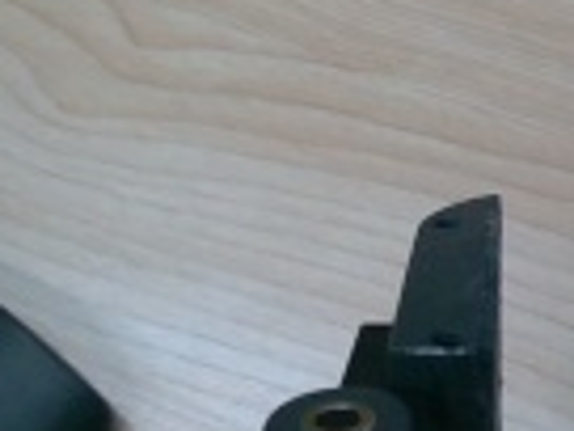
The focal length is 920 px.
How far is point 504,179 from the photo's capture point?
197 mm

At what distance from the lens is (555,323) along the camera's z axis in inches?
6.87

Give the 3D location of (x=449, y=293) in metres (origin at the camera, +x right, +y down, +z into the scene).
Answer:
(0.015, 0.007, 0.083)

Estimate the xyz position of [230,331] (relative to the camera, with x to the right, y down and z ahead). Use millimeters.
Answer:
(-10, 23, 194)

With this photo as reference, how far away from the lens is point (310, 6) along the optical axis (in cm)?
24.2

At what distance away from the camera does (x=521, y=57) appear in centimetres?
21.5

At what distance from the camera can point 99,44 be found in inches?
9.95

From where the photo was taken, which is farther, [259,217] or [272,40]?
[272,40]

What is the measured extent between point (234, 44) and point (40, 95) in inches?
1.91

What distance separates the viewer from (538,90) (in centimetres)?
20.8

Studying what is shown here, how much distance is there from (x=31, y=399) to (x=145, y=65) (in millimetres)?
95

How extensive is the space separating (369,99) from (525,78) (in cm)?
3.7

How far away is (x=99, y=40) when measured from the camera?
9.98 inches

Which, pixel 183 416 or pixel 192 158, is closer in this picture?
pixel 183 416

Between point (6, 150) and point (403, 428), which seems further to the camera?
point (6, 150)

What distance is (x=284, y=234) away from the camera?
20.4 cm

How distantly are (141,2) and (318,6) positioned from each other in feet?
0.158

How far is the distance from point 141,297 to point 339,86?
0.219ft

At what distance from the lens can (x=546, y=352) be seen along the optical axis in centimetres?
17.1

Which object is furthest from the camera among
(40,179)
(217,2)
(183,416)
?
(217,2)

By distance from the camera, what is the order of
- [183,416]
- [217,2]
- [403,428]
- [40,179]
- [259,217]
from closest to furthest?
[403,428] → [183,416] → [259,217] → [40,179] → [217,2]

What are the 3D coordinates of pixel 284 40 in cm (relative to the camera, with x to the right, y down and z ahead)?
(0.0, -4.4, 23.8)
